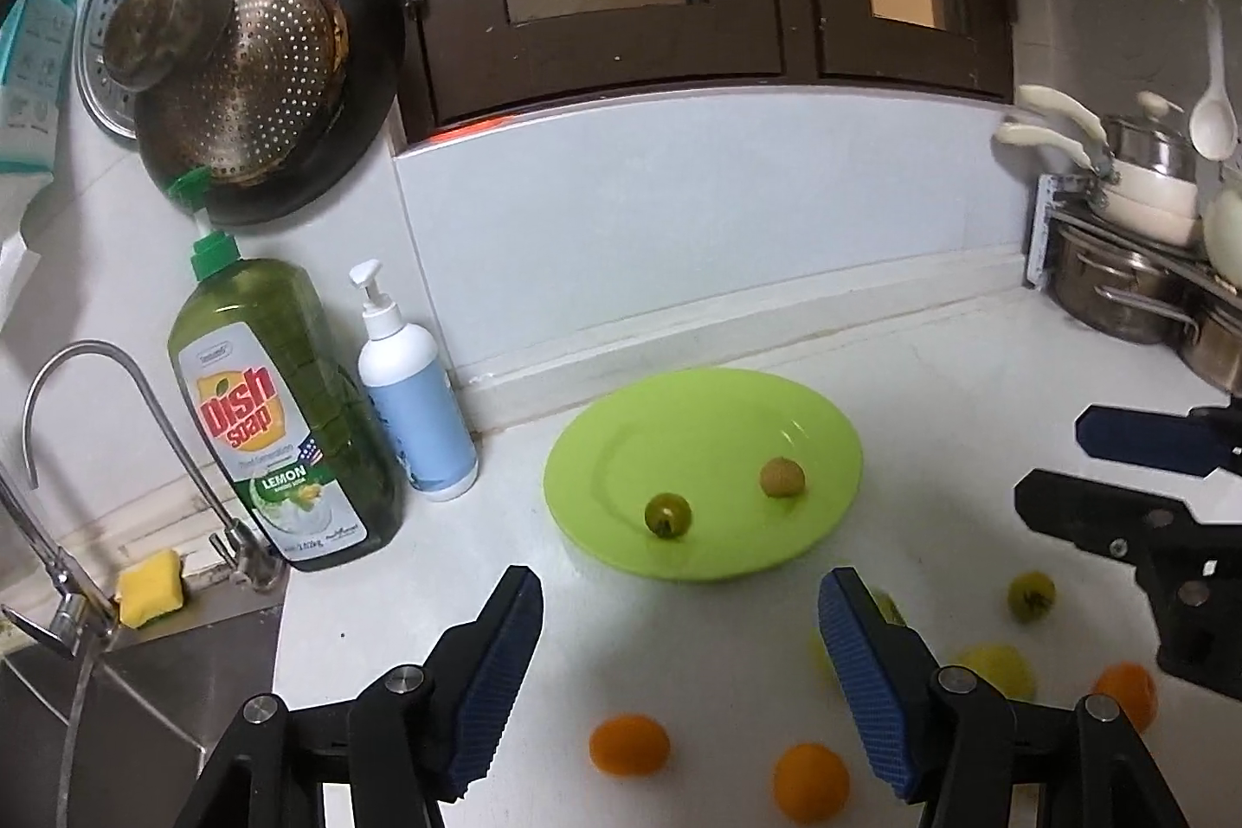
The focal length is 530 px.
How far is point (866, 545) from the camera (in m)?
0.31
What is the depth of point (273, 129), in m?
0.23
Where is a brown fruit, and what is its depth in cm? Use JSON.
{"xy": [781, 476], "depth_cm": 33.7}
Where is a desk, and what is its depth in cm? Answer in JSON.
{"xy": [946, 406], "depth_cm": 41.8}
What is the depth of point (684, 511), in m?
0.32
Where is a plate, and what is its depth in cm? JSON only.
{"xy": [599, 458], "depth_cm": 39.1}
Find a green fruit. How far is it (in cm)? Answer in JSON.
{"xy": [667, 516], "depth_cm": 31.5}
